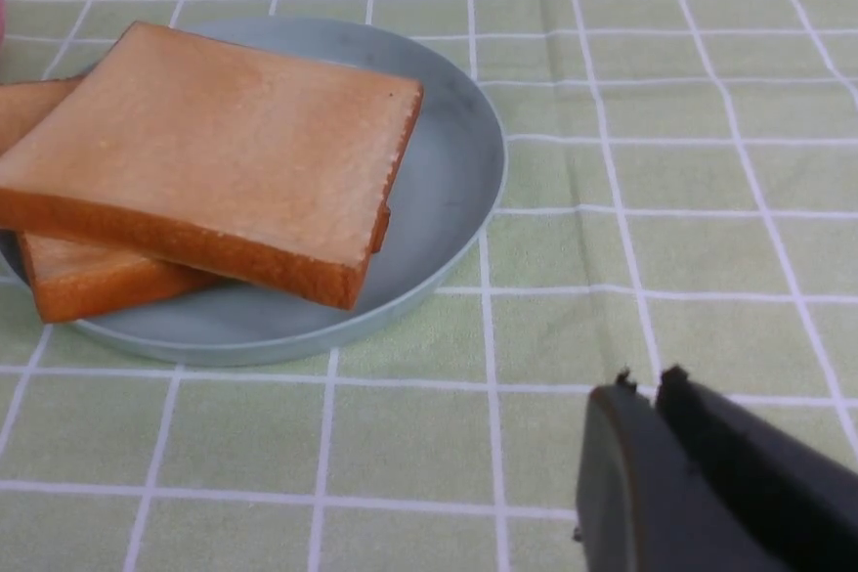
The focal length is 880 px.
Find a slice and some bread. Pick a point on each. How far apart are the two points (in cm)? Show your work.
Slice: pixel (90, 280), depth ≈ 26.4 cm
Bread: pixel (212, 159), depth ≈ 28.5 cm
Gap across the image ≈ 5.1 cm
Depth gap = 28.5 - 26.4 = 2.1 cm
Total distance = √(gap across the image² + depth gap²) = √(5.1² + 2.1²) = 5.5 cm
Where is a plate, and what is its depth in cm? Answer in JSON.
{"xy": [237, 324], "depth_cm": 28.7}
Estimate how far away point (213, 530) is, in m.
0.239
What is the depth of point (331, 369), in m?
0.274
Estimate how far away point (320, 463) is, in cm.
25.1
